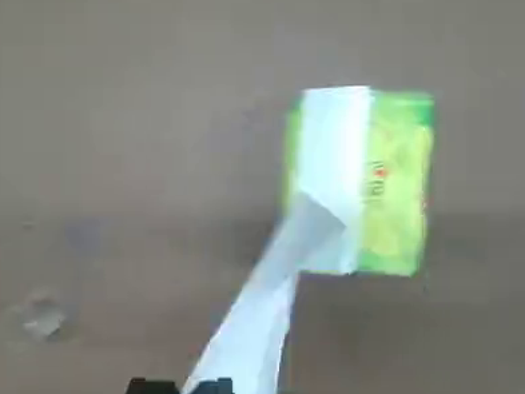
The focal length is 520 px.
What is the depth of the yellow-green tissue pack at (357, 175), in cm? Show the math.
Real span ≈ 12.5 cm
Opposite edges: (353, 271), (362, 87)
Span in pixels = √((362 − 353)² + (271 − 87)²) = 184 px
Distance from the camera = focal length × real span / span in pixels = 520 × 12.5 / 184 = 35.3 cm
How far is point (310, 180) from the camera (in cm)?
36.5
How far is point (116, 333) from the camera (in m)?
0.47
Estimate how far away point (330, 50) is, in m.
0.41
